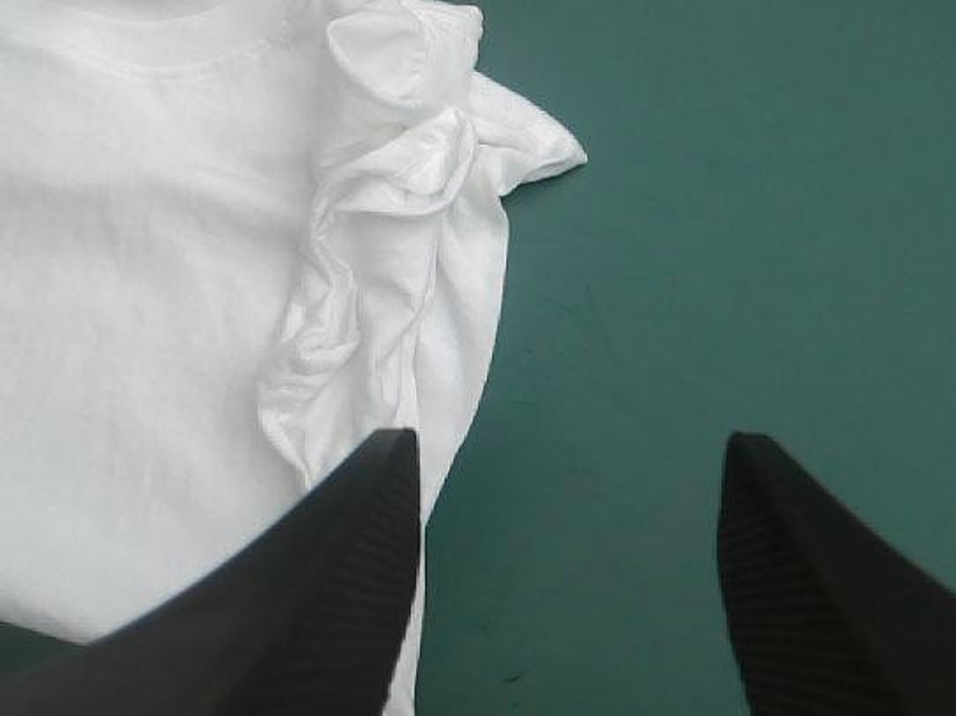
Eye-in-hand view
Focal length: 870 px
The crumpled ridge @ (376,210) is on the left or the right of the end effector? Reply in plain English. From the hand's current position, the crumpled ridge @ (376,210) is to the left.
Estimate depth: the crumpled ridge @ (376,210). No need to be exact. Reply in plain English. In camera coordinates, the crumpled ridge @ (376,210) has a depth of 320 millimetres.
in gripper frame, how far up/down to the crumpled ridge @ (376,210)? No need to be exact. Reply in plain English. The up/down move of the end effector in its own frame that lines it up with the crumpled ridge @ (376,210) is 22 millimetres down.
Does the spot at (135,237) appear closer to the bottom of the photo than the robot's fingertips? No.
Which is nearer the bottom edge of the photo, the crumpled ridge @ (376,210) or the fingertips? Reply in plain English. The fingertips are closer to the bottom edge than the crumpled ridge @ (376,210).
